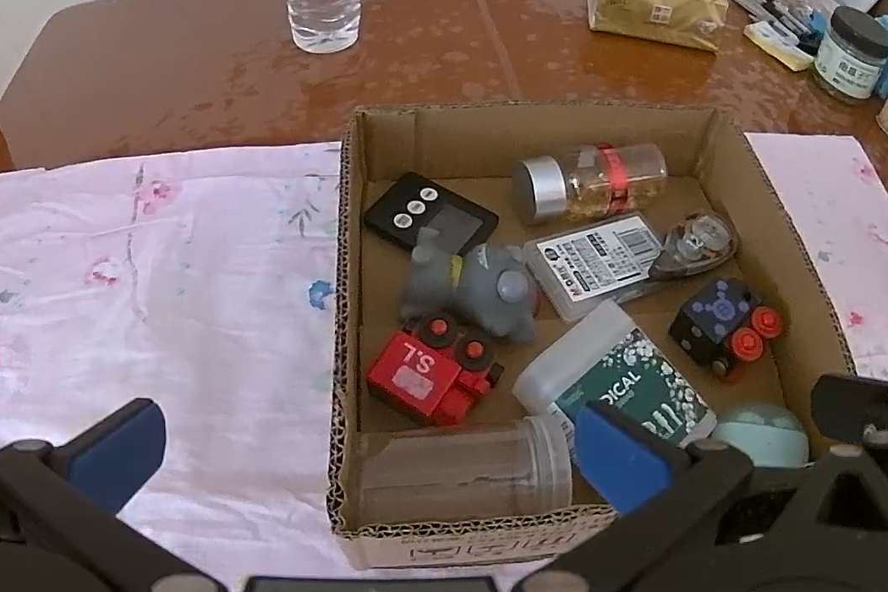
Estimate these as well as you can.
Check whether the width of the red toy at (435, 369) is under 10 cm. Yep.
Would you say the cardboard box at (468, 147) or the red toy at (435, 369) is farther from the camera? cardboard box
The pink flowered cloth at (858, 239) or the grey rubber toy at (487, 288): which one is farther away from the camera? pink flowered cloth
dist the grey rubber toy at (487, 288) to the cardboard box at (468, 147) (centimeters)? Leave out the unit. 11.8
